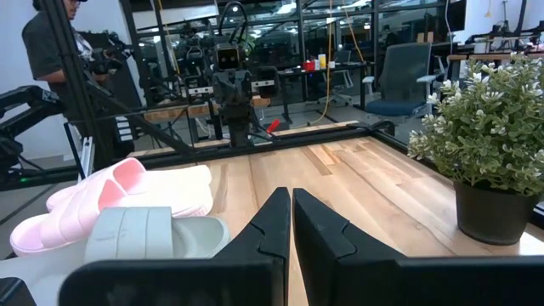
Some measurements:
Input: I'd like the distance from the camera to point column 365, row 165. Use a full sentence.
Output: From where the picture was taken, point column 365, row 165 is about 0.601 meters away.
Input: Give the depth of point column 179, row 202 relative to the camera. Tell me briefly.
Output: Point column 179, row 202 is at a depth of 0.377 meters.
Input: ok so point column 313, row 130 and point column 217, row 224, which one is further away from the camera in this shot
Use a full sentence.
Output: From the camera's viewpoint, the farther of point column 313, row 130 and point column 217, row 224 is point column 313, row 130.
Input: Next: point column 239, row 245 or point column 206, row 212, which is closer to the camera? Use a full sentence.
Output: Looking at point column 239, row 245 and point column 206, row 212, the camera sits closer to point column 239, row 245.
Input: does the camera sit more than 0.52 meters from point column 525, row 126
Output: nope
